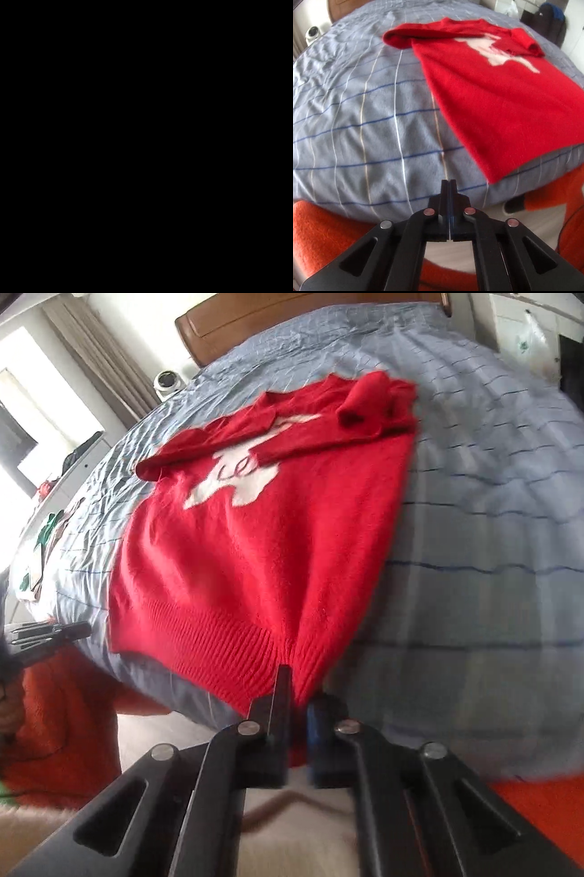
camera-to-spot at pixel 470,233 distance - 6.2 cm
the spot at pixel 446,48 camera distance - 21.3 cm
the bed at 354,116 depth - 16.1 cm
